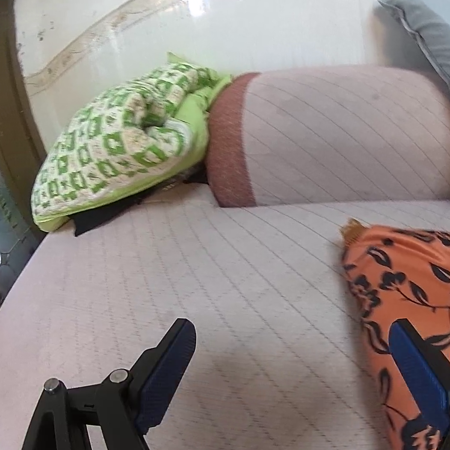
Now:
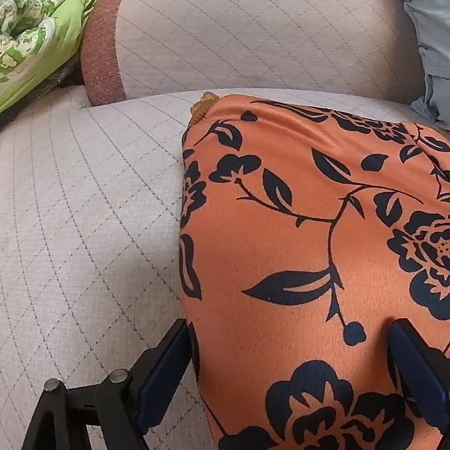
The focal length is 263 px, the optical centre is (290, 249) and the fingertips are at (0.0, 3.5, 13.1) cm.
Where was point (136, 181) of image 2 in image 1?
[302, 281]
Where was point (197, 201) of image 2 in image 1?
[375, 302]
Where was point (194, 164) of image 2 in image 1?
[362, 276]
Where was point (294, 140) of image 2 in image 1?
[419, 258]
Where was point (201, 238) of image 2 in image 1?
[384, 323]
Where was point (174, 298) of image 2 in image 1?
[350, 361]
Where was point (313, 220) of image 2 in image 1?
[440, 308]
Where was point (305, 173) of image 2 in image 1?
[430, 281]
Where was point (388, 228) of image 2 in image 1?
out of view
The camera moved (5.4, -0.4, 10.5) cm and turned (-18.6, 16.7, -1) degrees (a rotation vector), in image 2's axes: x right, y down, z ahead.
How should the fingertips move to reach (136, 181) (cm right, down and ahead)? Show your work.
Match in image 1: (302, 281)
Lens distortion: too large to triangulate
Estimated depth ≈ 18.7 cm
Right of the camera ≈ -12.9 cm
Down from the camera ≈ -5.8 cm
Offset = (right, down, depth) - fingertips = (-12.9, -5.8, 18.7) - (0.0, 3.5, 13.1) = (-12.9, -9.3, 5.6) cm
Between the fingers? no
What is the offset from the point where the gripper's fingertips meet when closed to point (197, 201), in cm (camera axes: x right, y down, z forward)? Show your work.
Match in image 1: (375, 302)
Lens distortion: too large to triangulate
Estimated depth ≈ 12.5 cm
Right of the camera ≈ -4.7 cm
Down from the camera ≈ -2.4 cm
Offset = (right, down, depth) - fingertips = (-4.7, -2.4, 12.5) - (0.0, 3.5, 13.1) = (-4.7, -5.9, -0.6) cm
Between the fingers? no
